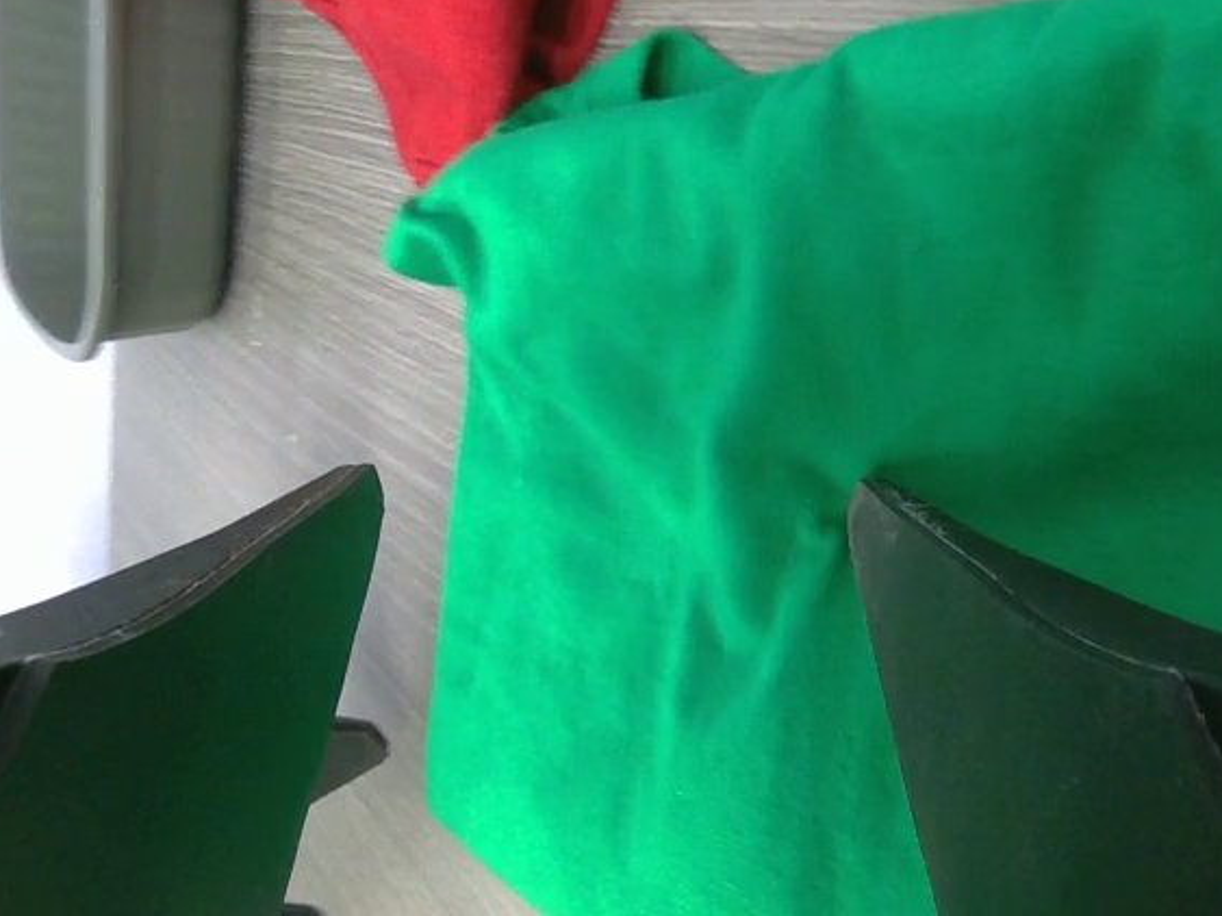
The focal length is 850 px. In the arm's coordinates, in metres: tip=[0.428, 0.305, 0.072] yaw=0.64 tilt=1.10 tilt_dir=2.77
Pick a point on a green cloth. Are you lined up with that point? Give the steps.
Green cloth: pixel (986, 259)
Going straight down, the gripper lands at: (697, 485)
Gap right in the picture: about 0.054 m
Gap up in the picture: about 0.039 m
Picture right, in the arm's axes = (cos(yaw), sin(yaw)) = (cos(0.64), sin(0.64)) = (0.802, 0.597)
Picture up, in the arm's axes = (-sin(yaw), cos(yaw)) = (-0.597, 0.802)
Move = gap right * picture right + gap up * picture up = 0.054 * (0.802, 0.597) + 0.039 * (-0.597, 0.802) = (0.020, 0.064) m
Target = tip + move = (0.428, 0.305) + (0.020, 0.064) = (0.448, 0.369) m
Length of the move = sqrt(0.020^2 + 0.064^2) = 0.067 m
Lined up (within 0.02 m)? 0.067 >= 0.02, so no
